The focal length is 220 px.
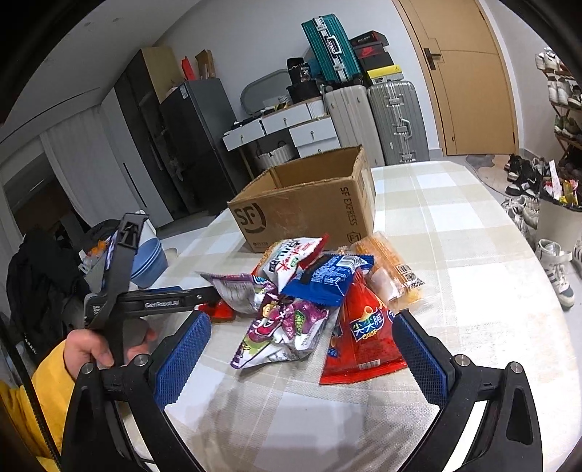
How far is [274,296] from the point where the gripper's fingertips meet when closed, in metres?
0.12

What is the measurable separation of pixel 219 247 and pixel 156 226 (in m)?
3.49

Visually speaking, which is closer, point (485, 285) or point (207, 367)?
point (485, 285)

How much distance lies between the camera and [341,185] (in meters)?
0.26

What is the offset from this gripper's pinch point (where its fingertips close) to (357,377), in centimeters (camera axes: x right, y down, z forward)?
(4.9, 7.6, 4.4)

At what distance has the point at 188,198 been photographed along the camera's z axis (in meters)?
2.63

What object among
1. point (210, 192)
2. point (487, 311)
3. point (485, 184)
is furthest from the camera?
point (210, 192)

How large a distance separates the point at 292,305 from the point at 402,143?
1.75m

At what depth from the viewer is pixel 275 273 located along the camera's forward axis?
260 mm

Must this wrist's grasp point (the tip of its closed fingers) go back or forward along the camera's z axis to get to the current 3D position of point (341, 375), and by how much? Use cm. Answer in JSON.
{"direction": "forward", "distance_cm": 5.0}

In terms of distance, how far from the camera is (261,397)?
186 mm

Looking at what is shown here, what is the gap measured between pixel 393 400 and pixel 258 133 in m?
2.06

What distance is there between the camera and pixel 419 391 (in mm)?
142

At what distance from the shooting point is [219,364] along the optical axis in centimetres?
23.4

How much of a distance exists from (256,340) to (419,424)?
0.540 ft

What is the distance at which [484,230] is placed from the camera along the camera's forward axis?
0.25 m

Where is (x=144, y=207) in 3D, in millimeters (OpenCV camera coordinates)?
(-2557, -726, 2939)

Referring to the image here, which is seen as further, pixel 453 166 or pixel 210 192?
pixel 210 192

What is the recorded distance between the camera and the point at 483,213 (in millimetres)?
274

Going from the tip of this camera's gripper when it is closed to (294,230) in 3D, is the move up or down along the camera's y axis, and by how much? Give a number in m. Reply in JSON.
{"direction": "up", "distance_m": 0.070}

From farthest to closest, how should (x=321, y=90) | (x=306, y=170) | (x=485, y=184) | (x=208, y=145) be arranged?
(x=208, y=145) > (x=321, y=90) > (x=485, y=184) > (x=306, y=170)

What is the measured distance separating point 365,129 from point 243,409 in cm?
185.4

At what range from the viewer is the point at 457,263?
229mm

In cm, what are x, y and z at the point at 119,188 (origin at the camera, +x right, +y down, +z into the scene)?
(-292.4, -102.2, 260.4)

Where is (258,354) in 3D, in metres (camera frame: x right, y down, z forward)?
(-0.041, 0.097, 0.194)

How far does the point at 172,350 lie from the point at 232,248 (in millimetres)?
411

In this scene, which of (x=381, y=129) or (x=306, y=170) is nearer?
(x=306, y=170)
